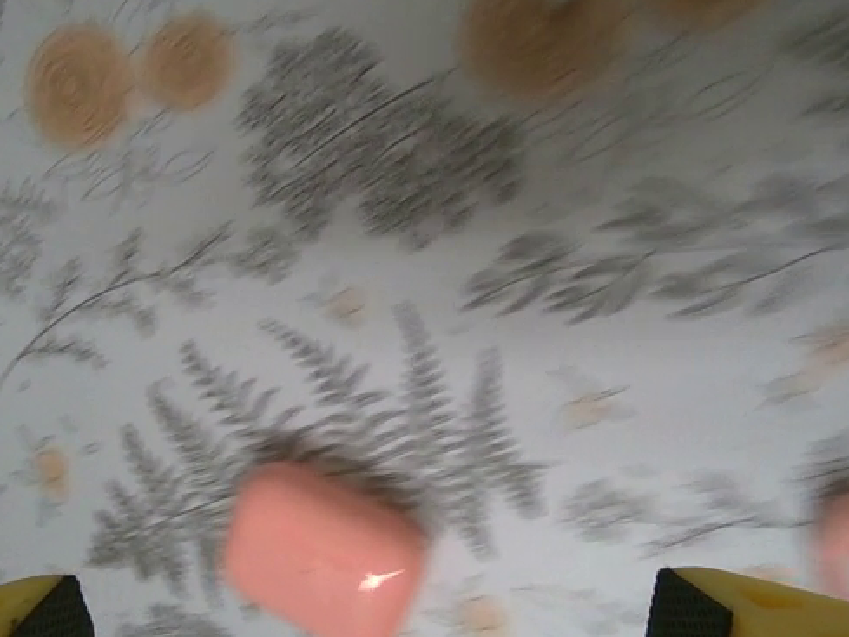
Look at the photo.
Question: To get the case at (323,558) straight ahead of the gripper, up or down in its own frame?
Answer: down

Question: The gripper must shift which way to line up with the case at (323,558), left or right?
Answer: left

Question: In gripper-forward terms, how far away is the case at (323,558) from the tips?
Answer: 7.8 cm

